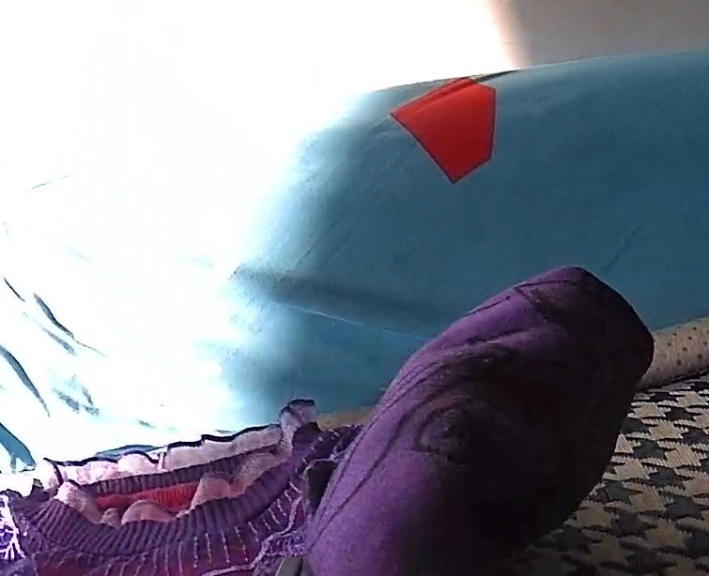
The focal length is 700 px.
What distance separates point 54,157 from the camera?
458 mm

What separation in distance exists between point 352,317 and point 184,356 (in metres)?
0.10

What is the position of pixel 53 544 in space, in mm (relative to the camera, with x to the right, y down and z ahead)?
(-154, 125, 316)

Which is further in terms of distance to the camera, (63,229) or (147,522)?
(63,229)

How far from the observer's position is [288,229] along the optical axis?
0.39 meters

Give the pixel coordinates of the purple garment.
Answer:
(491, 438)

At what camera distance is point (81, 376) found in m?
0.39

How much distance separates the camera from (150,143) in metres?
0.42

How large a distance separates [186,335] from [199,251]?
48 millimetres

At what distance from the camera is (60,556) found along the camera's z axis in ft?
0.98

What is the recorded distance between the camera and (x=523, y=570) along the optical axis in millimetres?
247

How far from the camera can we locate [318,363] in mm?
384

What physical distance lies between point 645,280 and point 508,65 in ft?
0.57

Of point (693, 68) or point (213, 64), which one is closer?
point (693, 68)

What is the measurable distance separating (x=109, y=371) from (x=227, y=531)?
142 millimetres

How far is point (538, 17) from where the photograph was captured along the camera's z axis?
44.1 centimetres

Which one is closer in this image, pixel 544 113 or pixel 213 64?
pixel 544 113

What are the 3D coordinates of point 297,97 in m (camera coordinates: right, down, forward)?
(-0.037, -0.127, 0.451)
